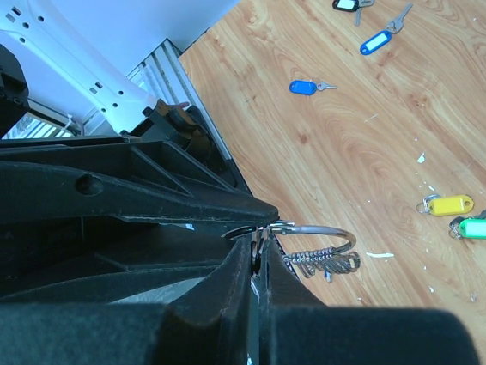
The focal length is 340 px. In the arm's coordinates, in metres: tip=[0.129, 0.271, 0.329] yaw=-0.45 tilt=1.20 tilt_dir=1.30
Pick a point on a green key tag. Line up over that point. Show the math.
Green key tag: pixel (472, 228)
Going straight down, the gripper lands at: (370, 285)
Offset right in the image ≈ 0.124 m
Offset up in the image ≈ 0.061 m
Image right, in the arm's axes = (cos(yaw), sin(yaw)) = (cos(-0.45), sin(-0.45)) = (0.900, -0.435)
Image up, in the arm's axes = (-sin(yaw), cos(yaw)) = (0.435, 0.900)
Move = offset right · image right + offset up · image up = 0.124 · (0.900, -0.435) + 0.061 · (0.435, 0.900) = (0.138, 0.001) m
Goal = tip + move = (0.129, 0.271) + (0.138, 0.001) = (0.267, 0.272) m
Length of the move = √(0.138² + 0.001²) = 0.138 m
Already lined up (within 0.02 m)? 0.138 ≥ 0.02, so no
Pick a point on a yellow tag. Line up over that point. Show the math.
Yellow tag: pixel (452, 205)
Going straight down, the gripper lands at: (370, 285)
Offset right in the image ≈ 0.107 m
Offset up in the image ≈ 0.091 m
Image right, in the arm's axes = (cos(yaw), sin(yaw)) = (cos(-0.45), sin(-0.45)) = (0.900, -0.435)
Image up, in the arm's axes = (-sin(yaw), cos(yaw)) = (0.435, 0.900)
Move = offset right · image right + offset up · image up = 0.107 · (0.900, -0.435) + 0.091 · (0.435, 0.900) = (0.136, 0.035) m
Goal = tip + move = (0.129, 0.271) + (0.136, 0.035) = (0.265, 0.306) m
Length of the move = √(0.136² + 0.035²) = 0.140 m
Already lined up (within 0.02 m)? 0.140 ≥ 0.02, so no
